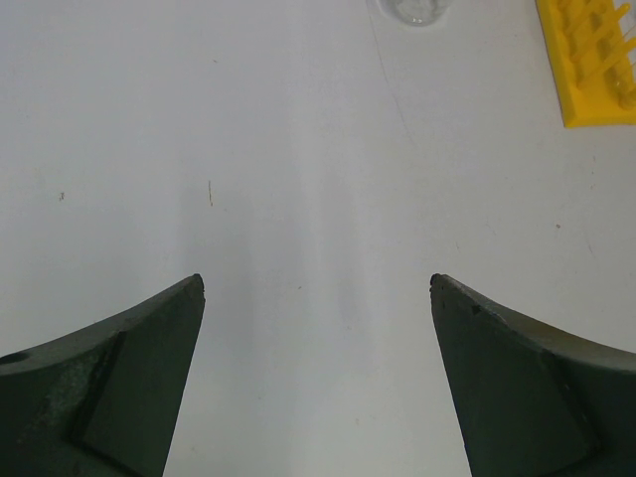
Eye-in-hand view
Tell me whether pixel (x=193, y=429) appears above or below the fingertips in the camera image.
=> Pixel (x=193, y=429) appears below the fingertips in the camera image.
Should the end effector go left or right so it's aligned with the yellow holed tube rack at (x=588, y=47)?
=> My answer: right.
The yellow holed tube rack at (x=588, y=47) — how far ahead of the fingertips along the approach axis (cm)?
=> It's 31.9 centimeters.
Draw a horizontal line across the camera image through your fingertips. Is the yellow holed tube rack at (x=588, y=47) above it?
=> Yes.
